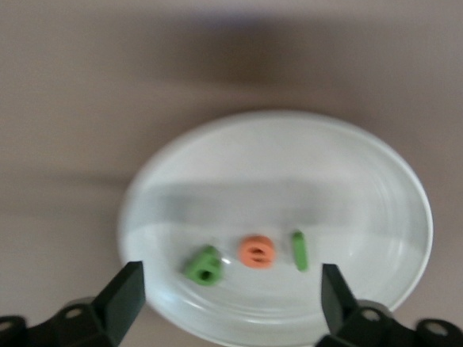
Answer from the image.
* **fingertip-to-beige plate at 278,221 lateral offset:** Right by 2.7 cm
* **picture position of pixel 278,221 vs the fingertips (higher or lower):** Higher
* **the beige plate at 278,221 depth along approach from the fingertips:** 4.9 cm
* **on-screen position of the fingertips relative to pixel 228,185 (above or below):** Below
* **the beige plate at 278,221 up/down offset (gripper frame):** Up by 1.1 cm
